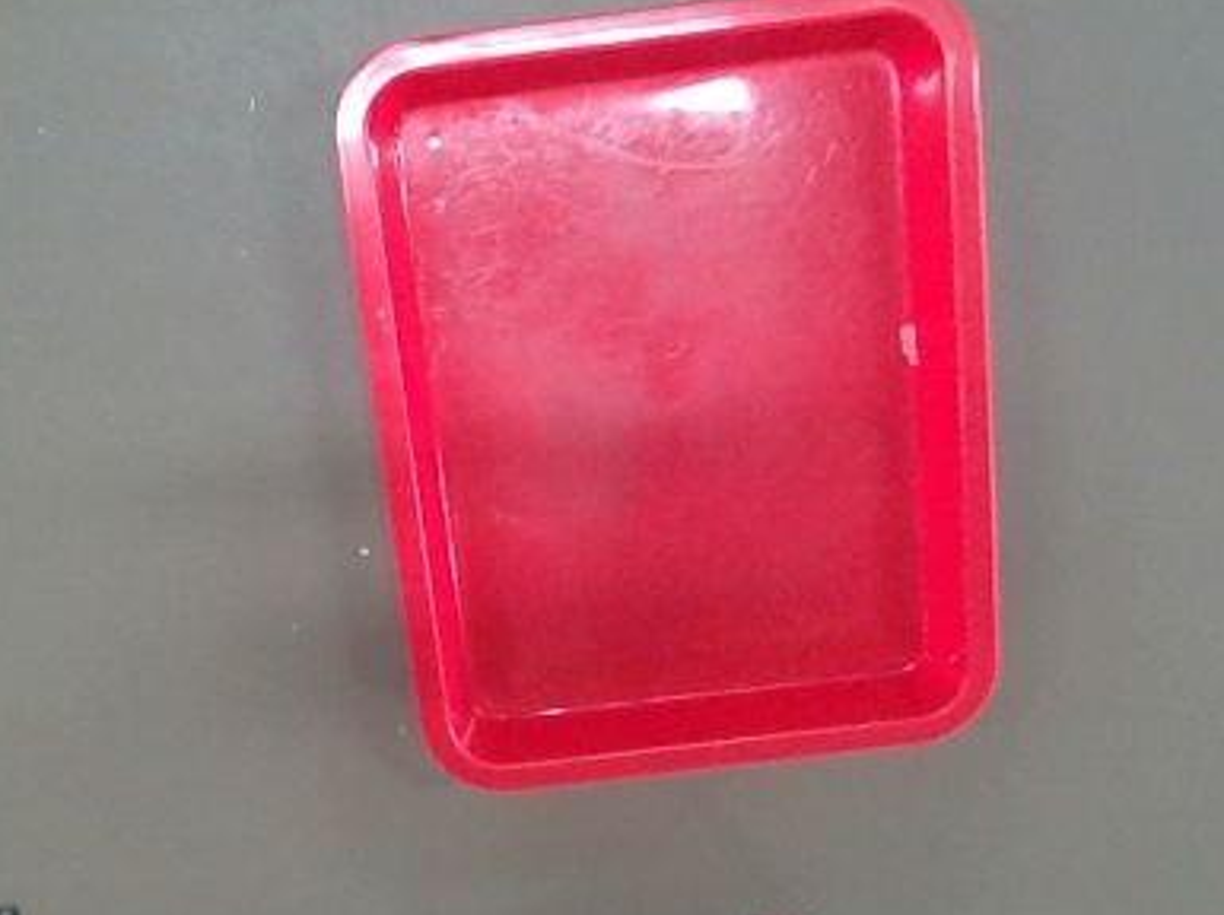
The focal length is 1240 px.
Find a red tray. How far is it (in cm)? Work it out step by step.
Location: (672, 246)
Endpoints: (646, 11), (738, 762)
Size in pixels = sqrt((738 - 646)^2 + (762 - 11)^2) = 757 px
Real size: about 33.0 cm
Distance from the camera = focal length * real size / size in pixels = 1240 * 33.0 / 757 = 54.1 cm
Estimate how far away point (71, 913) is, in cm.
61.9
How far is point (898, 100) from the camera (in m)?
0.52
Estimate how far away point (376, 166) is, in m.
0.52
